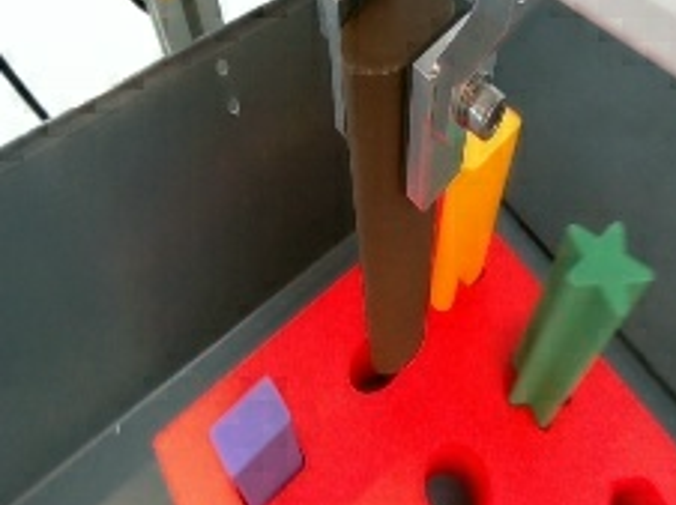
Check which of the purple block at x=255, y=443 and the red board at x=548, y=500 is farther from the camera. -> The red board
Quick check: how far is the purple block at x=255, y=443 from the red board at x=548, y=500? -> 15.4 cm
